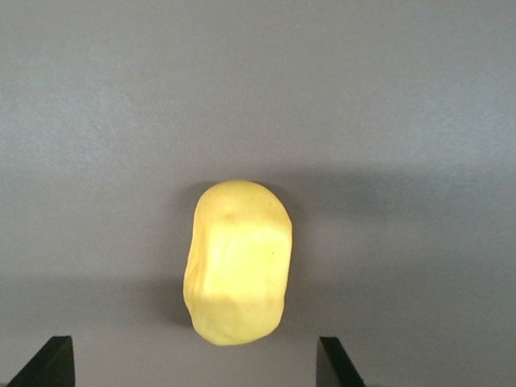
* **the potato at (241, 246) side relative to gripper (left/right):** right
* **the potato at (241, 246) distance along gripper axis (centimetres):** 4.6
